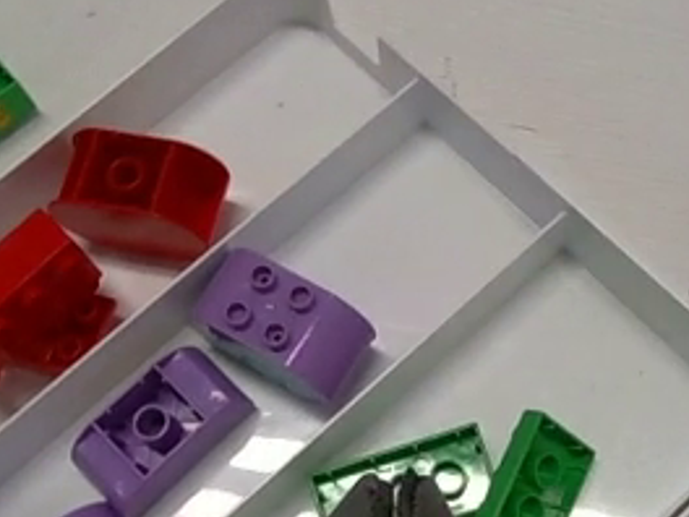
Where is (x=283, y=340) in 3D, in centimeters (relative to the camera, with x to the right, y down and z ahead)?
(-2.1, 2.9, 35.4)

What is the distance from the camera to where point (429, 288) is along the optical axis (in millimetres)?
401

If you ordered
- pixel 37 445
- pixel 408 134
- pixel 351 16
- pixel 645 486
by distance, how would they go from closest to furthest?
pixel 645 486
pixel 37 445
pixel 408 134
pixel 351 16

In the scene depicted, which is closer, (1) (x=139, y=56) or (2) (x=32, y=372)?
(2) (x=32, y=372)

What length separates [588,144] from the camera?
42.3 centimetres

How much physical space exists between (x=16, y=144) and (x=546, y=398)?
0.249 m

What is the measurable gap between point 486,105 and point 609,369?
127 millimetres

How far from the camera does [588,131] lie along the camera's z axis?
425mm

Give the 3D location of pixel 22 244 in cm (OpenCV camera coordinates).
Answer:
(-11.1, -0.4, 36.8)

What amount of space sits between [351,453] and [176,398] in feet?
0.224

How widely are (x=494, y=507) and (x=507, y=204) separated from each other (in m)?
0.132

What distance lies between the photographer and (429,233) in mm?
411

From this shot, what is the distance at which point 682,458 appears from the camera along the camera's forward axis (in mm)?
359

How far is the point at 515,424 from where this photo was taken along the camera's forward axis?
0.373m

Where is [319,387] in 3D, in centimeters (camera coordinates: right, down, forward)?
(-0.8, 4.5, 35.8)

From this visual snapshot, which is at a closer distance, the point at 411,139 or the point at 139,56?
the point at 411,139

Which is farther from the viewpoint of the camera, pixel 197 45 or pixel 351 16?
pixel 351 16

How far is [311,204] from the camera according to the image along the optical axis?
413 millimetres

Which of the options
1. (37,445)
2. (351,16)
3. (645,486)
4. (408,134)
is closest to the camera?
(645,486)

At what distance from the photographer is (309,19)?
456 mm

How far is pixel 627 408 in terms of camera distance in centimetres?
37.0

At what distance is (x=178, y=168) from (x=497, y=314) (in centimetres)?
13.1

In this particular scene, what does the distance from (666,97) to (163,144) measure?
0.205 metres
